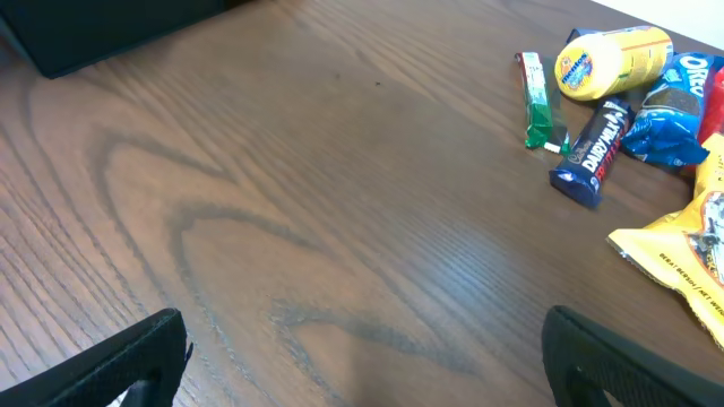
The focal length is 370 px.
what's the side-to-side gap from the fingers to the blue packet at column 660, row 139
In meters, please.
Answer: For the fingers to line up with the blue packet at column 660, row 139, the hand should shift 0.233 meters to the right.
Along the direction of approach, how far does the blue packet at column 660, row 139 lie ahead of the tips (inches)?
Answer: The blue packet at column 660, row 139 lies ahead of the gripper tips, along the gripper axis, by 8.1 inches.
